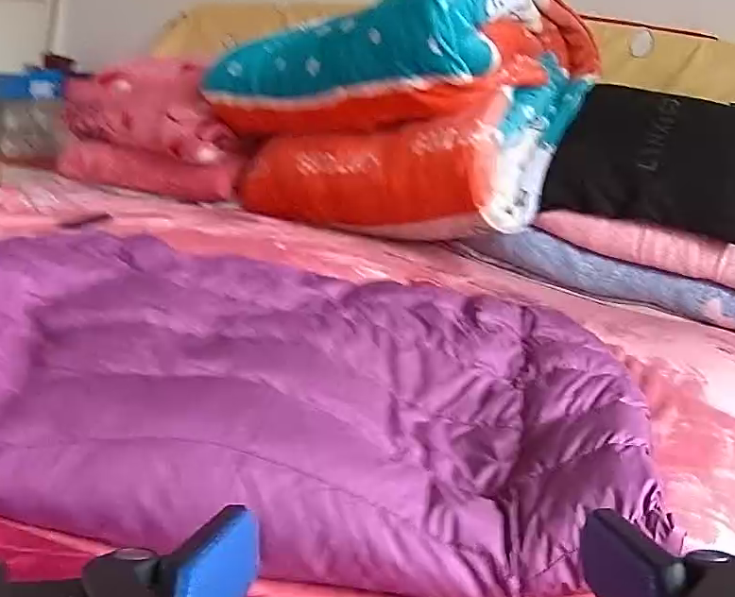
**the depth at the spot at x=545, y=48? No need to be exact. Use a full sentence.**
From the lens, the spot at x=545, y=48 is about 1237 millimeters away.

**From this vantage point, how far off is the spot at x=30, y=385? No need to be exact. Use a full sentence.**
The distance from the camera to the spot at x=30, y=385 is 346 millimeters.

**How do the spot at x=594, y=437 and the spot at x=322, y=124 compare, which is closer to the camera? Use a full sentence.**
Of the spot at x=594, y=437 and the spot at x=322, y=124, nearest the camera position is the spot at x=594, y=437.

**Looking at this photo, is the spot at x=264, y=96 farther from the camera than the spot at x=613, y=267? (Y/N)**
Y.

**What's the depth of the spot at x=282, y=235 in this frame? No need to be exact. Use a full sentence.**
The spot at x=282, y=235 is at a depth of 1149 millimeters.

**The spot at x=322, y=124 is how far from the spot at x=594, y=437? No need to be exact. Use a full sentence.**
The segment joining the spot at x=594, y=437 and the spot at x=322, y=124 has a length of 980 millimeters.

